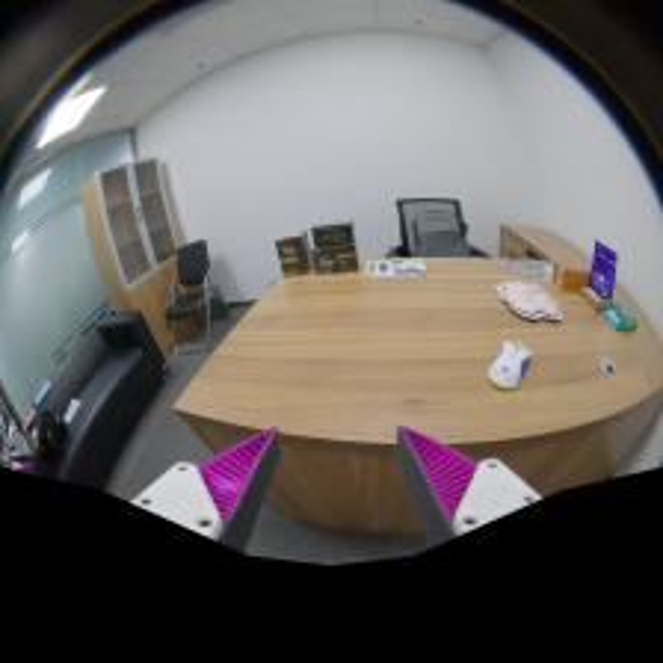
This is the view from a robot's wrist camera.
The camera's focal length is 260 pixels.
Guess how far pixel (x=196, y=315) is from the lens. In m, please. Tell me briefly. 2.44 meters.
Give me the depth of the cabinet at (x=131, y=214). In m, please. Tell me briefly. About 1.52 meters.
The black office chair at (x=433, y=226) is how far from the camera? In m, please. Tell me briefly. Around 1.34 meters.
